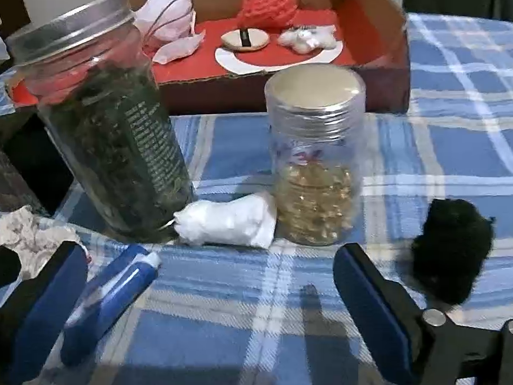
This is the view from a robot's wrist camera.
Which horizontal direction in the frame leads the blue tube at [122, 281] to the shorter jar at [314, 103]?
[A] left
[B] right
B
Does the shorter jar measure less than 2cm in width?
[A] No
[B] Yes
A
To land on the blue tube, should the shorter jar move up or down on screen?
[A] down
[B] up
A
